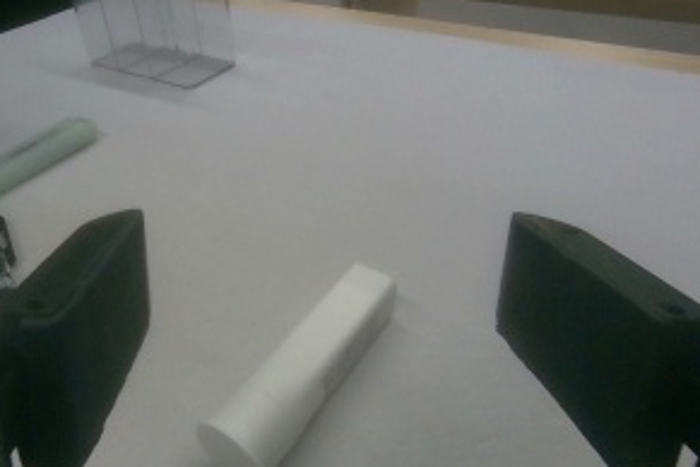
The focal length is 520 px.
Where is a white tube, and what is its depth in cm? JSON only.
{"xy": [248, 434], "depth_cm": 15.1}
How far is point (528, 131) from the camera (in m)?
0.32
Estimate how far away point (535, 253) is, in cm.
8.1
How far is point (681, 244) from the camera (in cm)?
23.4
